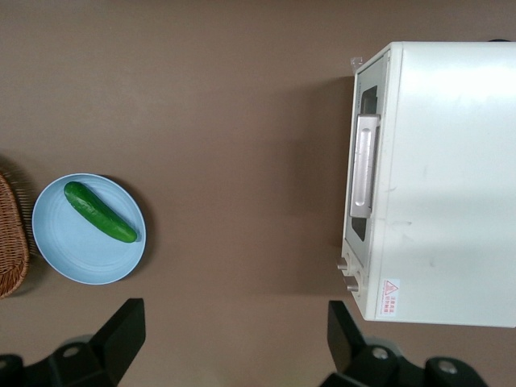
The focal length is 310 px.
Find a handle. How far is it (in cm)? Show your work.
Position in the image: (368, 122)
Edges: (359, 216), (368, 114)
Size in pixels = √((368 - 359)² + (216 - 114)²) = 102 px
Real size ≈ 13.1 cm
Distance from the camera = focal length · real size / size in pixels = 310 · 13.1 / 102 = 39.8 cm
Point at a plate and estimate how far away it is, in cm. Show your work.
Position in the image: (85, 254)
Edges: (33, 228), (145, 228)
Size in pixels = 145 - 33 = 112 px
Real size ≈ 22.6 cm
Distance from the camera = focal length · real size / size in pixels = 310 · 22.6 / 112 = 62.6 cm
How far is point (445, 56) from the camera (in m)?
0.353
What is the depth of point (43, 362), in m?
0.093
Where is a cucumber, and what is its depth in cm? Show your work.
Position in the image: (81, 197)
Edges: (66, 185), (129, 242)
Size in pixels = √((129 - 66)² + (242 - 185)²) = 85 px
Real size ≈ 15.8 cm
Distance from the camera = focal length · real size / size in pixels = 310 · 15.8 / 85 = 57.6 cm
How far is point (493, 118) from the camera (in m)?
0.363
